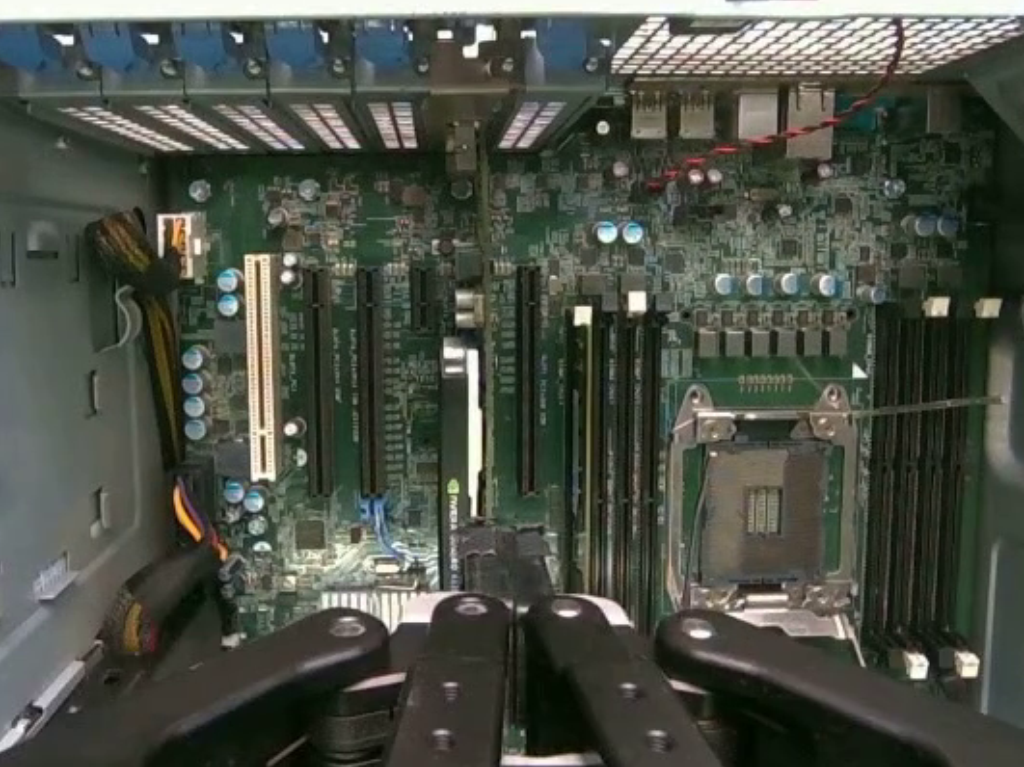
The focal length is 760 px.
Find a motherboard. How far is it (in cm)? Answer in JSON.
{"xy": [675, 359], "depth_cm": 30.1}
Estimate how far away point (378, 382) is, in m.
0.29
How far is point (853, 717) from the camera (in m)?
0.08
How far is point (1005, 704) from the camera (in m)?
0.30
